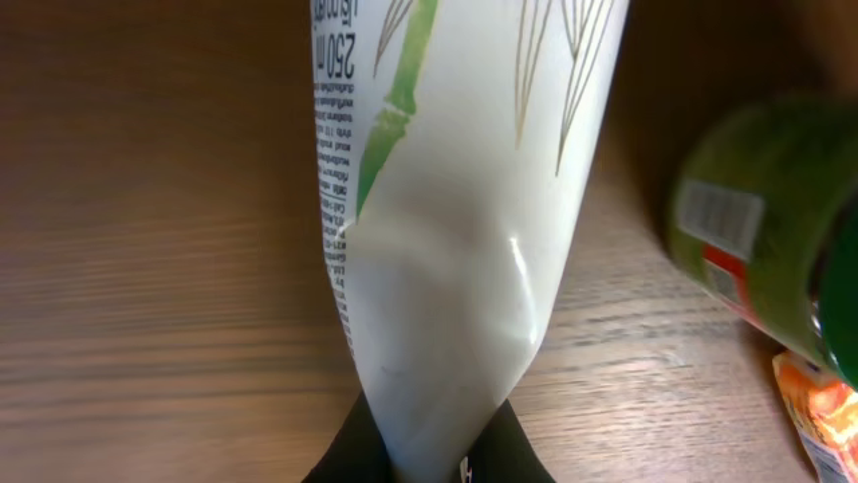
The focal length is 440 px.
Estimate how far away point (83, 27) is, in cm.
13.2
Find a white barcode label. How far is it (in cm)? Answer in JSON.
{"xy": [719, 212], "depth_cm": 12.2}
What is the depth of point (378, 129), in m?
0.064
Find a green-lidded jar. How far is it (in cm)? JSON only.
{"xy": [764, 207], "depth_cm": 10.9}
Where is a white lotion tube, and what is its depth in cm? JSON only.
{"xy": [463, 82], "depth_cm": 6.0}
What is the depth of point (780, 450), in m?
0.174
